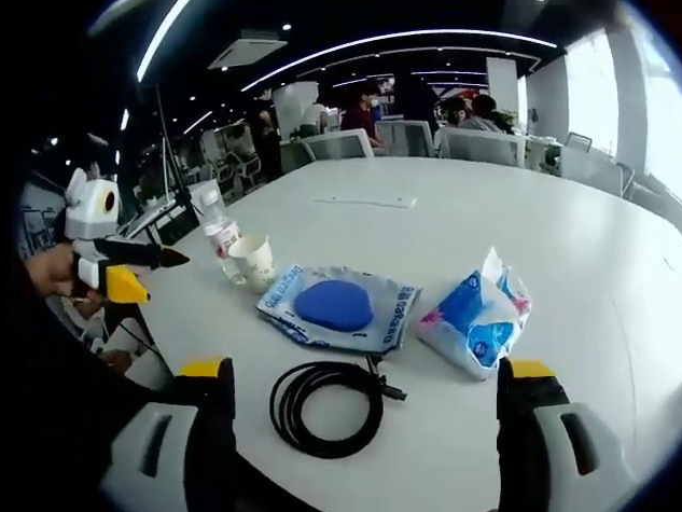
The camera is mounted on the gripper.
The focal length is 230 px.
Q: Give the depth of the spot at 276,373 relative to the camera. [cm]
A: Maybe 25.3 cm.
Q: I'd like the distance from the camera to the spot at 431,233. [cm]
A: Approximately 44.8 cm.
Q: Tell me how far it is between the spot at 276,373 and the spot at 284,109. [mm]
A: Best guess: 5282 mm.
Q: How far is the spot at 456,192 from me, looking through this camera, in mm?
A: 609 mm, roughly.
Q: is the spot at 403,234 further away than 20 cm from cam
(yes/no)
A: yes
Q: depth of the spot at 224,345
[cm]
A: 30.1 cm from the camera.
